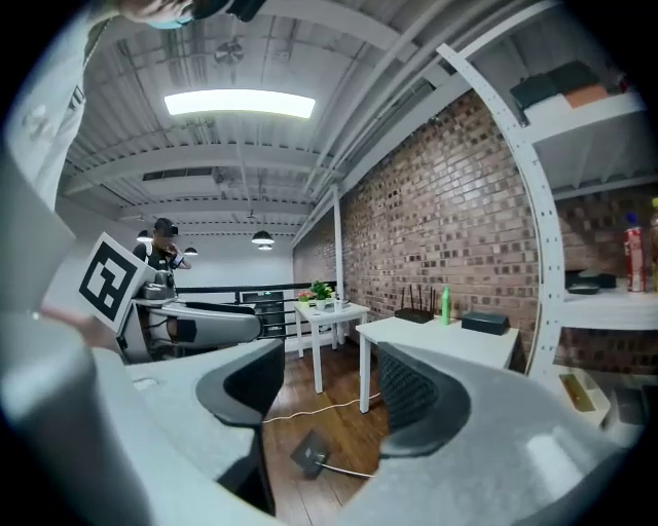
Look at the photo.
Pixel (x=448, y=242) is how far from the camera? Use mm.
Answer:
Roughly 943mm.
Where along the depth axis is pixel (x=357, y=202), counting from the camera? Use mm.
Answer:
Roughly 2041mm.
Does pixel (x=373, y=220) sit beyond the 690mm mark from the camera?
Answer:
Yes.
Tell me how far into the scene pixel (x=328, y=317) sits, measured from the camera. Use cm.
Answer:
Roughly 126.6cm.
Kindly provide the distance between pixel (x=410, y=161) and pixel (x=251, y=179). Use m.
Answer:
Roughly 2.565m.
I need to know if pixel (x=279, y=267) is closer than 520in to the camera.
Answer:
Yes.
